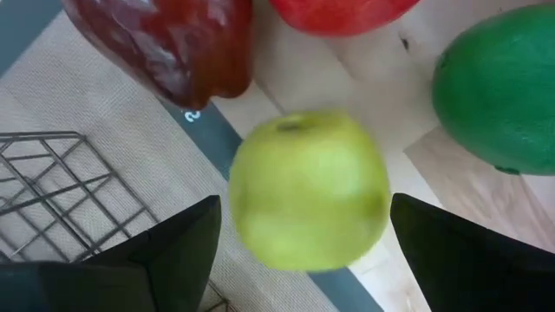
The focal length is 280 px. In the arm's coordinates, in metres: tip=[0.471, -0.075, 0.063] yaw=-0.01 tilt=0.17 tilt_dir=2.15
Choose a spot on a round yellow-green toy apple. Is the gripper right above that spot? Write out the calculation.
Round yellow-green toy apple: pixel (309, 191)
Spot straight below the gripper: (305, 207)
Gap right in the picture ≈ 0.001 m
Gap up in the picture ≈ 0.007 m
Picture right, in the arm's axes = (cos(yaw), sin(yaw)) = (cos(-0.01), sin(-0.01)) = (1.000, -0.010)
Picture up, in the arm's axes = (-sin(yaw), cos(yaw)) = (0.010, 1.000)
Move = gap right * picture right + gap up * picture up = 0.001 * (1.000, -0.010) + 0.007 * (0.010, 1.000) = (0.001, 0.007) m
New position = tip + move = (0.471, -0.075) + (0.001, 0.007) = (0.472, -0.068) m
Distance to move = sqrt(0.001^2 + 0.007^2) = 0.007 m
Lined up (within 0.02 m)? 0.007 < 0.02, so yes
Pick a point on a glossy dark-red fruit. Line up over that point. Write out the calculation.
Glossy dark-red fruit: pixel (173, 43)
Spot straight below the gripper: (305, 207)
Gap right in the picture ≈ -0.051 m
Gap up in the picture ≈ 0.061 m
Picture right, in the arm's axes = (cos(yaw), sin(yaw)) = (cos(-0.01), sin(-0.01)) = (1.000, -0.010)
Picture up, in the arm's axes = (-sin(yaw), cos(yaw)) = (0.010, 1.000)
Move = gap right * picture right + gap up * picture up = -0.051 * (1.000, -0.010) + 0.061 * (0.010, 1.000) = (-0.050, 0.062) m
New position = tip + move = (0.471, -0.075) + (-0.050, 0.062) = (0.421, -0.013) m
Distance to move = sqrt((-0.050)^2 + 0.062^2) = 0.080 m
Already lined up (within 0.02 m)? 0.080 >= 0.02, so no
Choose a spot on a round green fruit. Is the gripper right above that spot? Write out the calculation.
Round green fruit: pixel (502, 87)
Spot straight below the gripper: (305, 207)
Gap right in the picture ≈ 0.075 m
Gap up in the picture ≈ 0.046 m
Picture right, in the arm's axes = (cos(yaw), sin(yaw)) = (cos(-0.01), sin(-0.01)) = (1.000, -0.010)
Picture up, in the arm's axes = (-sin(yaw), cos(yaw)) = (0.010, 1.000)
Move = gap right * picture right + gap up * picture up = 0.075 * (1.000, -0.010) + 0.046 * (0.010, 1.000) = (0.075, 0.045) m
New position = tip + move = (0.471, -0.075) + (0.075, 0.045) = (0.546, -0.030) m
Distance to move = sqrt(0.075^2 + 0.045^2) = 0.087 m
Lined up (within 0.02 m)? 0.087 >= 0.02, so no
